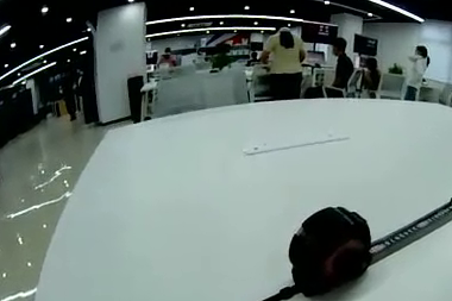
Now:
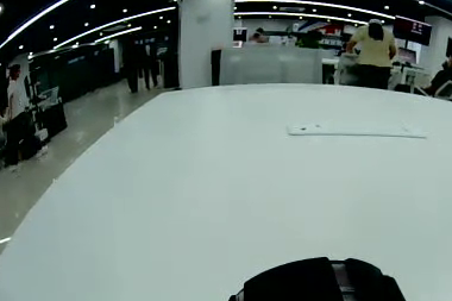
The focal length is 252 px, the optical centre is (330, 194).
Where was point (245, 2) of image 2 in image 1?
[155, 24]
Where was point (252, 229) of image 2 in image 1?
[260, 219]
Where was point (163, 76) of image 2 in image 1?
[83, 112]
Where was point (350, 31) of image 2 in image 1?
[257, 39]
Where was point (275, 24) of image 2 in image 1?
[183, 41]
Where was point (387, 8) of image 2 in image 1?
[292, 12]
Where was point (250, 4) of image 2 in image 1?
[160, 25]
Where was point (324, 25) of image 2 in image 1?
[231, 36]
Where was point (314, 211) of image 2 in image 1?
[292, 202]
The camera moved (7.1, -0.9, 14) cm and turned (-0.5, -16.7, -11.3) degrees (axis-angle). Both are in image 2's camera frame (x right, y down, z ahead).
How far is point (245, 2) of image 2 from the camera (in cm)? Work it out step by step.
Same point in image 1: (155, 24)
Lens distortion: too large to triangulate
Depth ~ 479.2 cm
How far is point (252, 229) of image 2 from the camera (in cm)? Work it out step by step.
Same point in image 1: (260, 219)
Lens distortion: small
Without the rotation = (260, 219) rotated by (0.5, 16.7, 11.3) degrees = (332, 209)
Shift in x = 332 - 252 = 80 px
Pixels from centre = 332 - 330 = 2 px
Depth = (focal length * move right - pixels from centre * move ahead) / shift = (252 * 7.1 - 2 * 14) / 80 = (1789.2 - 28) / 80 = 1761.2 / 80 = 22.0 cm
